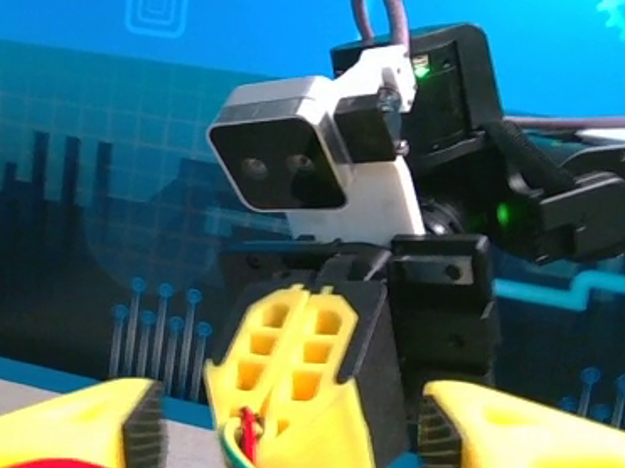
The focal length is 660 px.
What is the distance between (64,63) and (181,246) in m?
0.266

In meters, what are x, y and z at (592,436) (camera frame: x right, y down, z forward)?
(0.031, 0.022, 0.076)

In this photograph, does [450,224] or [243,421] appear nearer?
[243,421]

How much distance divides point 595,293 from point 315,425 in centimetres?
62.8

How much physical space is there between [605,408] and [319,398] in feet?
2.192

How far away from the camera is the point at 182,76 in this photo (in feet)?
2.474

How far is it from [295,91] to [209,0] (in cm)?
57.8

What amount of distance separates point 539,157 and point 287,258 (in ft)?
0.427

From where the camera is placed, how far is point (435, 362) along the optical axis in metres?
0.237

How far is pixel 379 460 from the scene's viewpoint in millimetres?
203

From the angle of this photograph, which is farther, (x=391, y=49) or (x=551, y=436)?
(x=391, y=49)

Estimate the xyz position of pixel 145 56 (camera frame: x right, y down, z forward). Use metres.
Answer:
(-0.198, -0.211, 0.755)

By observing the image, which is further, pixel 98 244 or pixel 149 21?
pixel 98 244

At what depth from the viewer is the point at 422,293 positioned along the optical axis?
234 millimetres

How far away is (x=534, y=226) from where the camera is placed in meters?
0.297

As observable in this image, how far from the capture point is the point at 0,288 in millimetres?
846

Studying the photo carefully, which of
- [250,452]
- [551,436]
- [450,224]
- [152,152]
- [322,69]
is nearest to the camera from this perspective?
[551,436]

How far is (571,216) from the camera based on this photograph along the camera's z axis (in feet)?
0.971

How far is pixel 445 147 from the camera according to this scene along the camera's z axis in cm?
28.8

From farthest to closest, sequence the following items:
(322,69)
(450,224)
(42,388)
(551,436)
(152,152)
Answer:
(42,388) → (152,152) → (322,69) → (450,224) → (551,436)

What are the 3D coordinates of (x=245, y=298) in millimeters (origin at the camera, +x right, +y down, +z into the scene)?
(-24, 22, 232)

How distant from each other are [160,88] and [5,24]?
216mm

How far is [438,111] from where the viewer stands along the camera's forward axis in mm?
283
